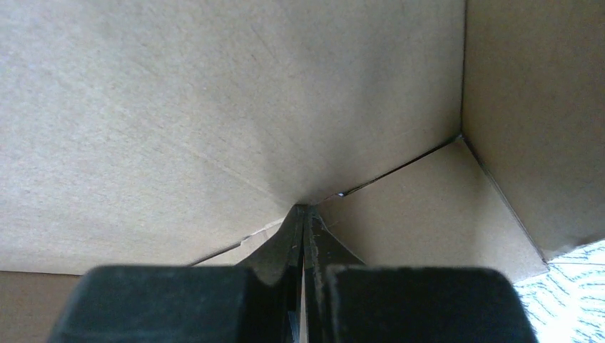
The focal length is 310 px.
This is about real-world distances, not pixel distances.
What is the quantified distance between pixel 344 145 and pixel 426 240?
0.063 metres

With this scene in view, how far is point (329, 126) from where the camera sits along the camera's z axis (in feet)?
0.360

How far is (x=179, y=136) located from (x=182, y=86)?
0.019 m

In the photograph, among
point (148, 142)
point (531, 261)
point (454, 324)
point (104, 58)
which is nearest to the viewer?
point (454, 324)

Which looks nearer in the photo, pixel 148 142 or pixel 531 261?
pixel 148 142

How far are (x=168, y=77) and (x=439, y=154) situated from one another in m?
0.123

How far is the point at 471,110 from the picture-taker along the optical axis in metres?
0.122

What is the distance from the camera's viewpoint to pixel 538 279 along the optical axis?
0.402 ft

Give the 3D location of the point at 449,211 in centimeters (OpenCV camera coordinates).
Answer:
(6.7, 1.7, 14.3)

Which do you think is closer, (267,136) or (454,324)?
(454,324)

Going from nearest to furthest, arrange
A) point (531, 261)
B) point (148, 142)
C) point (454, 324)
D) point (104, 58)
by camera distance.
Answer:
point (454, 324)
point (104, 58)
point (148, 142)
point (531, 261)

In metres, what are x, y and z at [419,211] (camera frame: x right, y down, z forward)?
(0.054, 0.018, 0.147)

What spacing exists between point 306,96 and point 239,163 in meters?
0.036

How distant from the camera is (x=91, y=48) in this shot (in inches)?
2.43

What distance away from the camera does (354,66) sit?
0.294 ft

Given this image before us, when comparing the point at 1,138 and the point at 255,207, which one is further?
the point at 255,207

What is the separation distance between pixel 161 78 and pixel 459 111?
11.5 cm

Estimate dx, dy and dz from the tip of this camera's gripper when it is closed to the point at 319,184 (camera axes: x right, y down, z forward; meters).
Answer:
(0.008, -0.014, -0.005)

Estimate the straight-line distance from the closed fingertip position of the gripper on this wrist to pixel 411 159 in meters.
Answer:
0.059

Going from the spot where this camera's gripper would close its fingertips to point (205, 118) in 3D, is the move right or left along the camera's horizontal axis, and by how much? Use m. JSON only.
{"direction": "left", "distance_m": 0.027}

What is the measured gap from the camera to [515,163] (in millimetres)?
117

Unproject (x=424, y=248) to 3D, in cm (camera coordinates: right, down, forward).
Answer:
(5.5, 3.4, 14.3)

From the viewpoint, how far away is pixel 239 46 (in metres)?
0.071

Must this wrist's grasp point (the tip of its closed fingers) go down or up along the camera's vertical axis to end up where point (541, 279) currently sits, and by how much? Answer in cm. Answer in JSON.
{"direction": "down", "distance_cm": 2.4}

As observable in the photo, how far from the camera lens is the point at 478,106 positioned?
116 mm

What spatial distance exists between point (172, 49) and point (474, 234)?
0.137 m

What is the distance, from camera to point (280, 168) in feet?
0.402
